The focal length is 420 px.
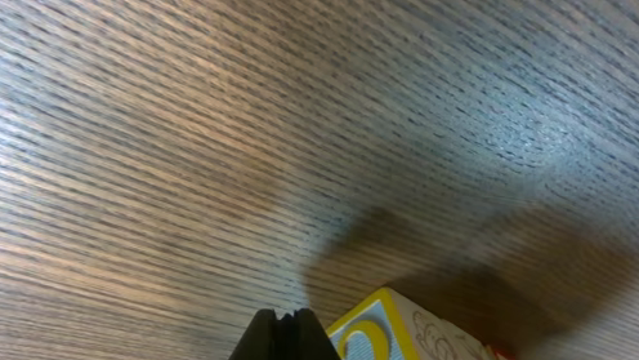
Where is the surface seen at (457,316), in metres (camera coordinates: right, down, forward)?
(0.047, 0.047, 0.147)

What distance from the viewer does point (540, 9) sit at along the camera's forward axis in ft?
0.30

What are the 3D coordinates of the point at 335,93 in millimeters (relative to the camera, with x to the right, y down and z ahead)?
(3, -19, 92)

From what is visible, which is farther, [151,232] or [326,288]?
[326,288]

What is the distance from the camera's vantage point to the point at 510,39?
0.09 metres

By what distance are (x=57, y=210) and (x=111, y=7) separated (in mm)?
49

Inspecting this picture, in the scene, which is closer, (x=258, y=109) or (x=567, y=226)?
(x=258, y=109)

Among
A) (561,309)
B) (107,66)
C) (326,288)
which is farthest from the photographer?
(561,309)

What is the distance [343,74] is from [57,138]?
6.2 centimetres

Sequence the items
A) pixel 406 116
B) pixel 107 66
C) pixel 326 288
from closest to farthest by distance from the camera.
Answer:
pixel 107 66 < pixel 406 116 < pixel 326 288

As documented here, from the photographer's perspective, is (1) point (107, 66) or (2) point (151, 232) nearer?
(1) point (107, 66)

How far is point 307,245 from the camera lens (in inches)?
4.52

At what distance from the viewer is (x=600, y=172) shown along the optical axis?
0.399ft

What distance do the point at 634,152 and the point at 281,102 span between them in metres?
0.10

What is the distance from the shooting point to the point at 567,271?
0.14 metres

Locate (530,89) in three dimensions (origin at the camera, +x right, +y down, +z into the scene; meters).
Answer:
(0.049, -0.021, 0.101)

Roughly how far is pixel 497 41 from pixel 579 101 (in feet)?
0.10

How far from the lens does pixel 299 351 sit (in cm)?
7.2

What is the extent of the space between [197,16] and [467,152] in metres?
0.07

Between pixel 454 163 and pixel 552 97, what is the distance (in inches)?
1.06

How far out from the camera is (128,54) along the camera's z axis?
0.08 meters

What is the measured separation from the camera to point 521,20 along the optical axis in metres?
0.09

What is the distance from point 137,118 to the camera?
3.36 inches
